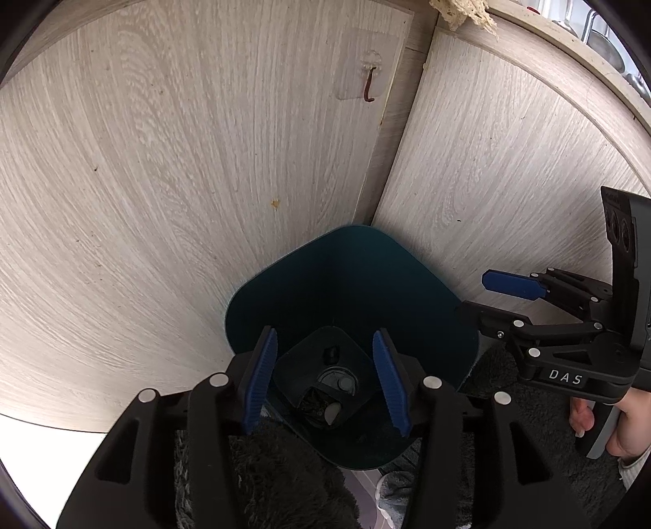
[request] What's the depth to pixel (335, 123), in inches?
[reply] 6.4 inches
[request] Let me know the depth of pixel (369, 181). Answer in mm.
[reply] 284 millimetres
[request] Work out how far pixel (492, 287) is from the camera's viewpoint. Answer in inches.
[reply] 6.9 inches
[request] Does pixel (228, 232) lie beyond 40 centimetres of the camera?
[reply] no
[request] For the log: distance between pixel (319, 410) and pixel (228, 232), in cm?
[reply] 37.1 centimetres
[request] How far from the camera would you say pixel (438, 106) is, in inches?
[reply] 7.5 inches
